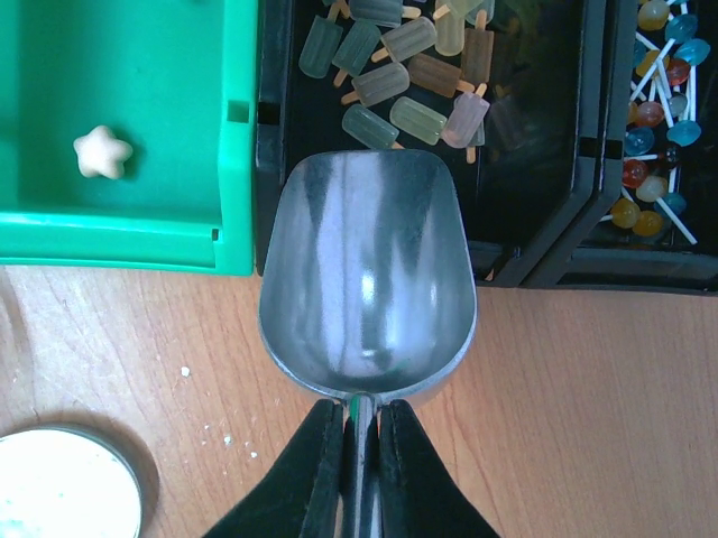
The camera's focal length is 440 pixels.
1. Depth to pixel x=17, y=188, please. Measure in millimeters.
193 millimeters
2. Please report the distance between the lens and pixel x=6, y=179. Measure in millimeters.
191 millimeters
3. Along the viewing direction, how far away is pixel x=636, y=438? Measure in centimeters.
26.0 centimeters
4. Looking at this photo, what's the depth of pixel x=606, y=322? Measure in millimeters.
251 millimeters
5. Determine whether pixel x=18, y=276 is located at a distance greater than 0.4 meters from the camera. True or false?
false
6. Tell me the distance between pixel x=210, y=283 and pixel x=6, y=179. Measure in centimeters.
9.7 centimeters
